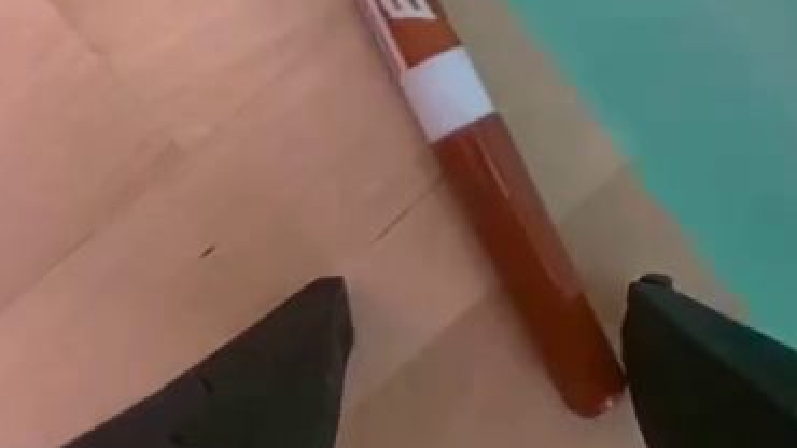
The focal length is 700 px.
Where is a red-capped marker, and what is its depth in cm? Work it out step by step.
Location: (438, 91)
Opposite edges: (420, 120), (483, 88)
Size in pixels = √((483 − 420)² + (120 − 88)²) = 71 px
Actual size ≈ 1.0 cm
Distance from the camera = focal length × actual size / size in pixels = 700 × 1.0 / 71 = 9.9 cm
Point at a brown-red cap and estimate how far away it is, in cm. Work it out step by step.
Location: (459, 141)
Opposite edges: (464, 128), (605, 411)
Size in pixels = √((605 − 464)² + (411 − 128)²) = 316 px
Actual size ≈ 4.7 cm
Distance from the camera = focal length × actual size / size in pixels = 700 × 4.7 / 316 = 10.4 cm
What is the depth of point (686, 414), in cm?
8.4
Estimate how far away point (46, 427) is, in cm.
9.9
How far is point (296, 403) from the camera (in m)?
0.085
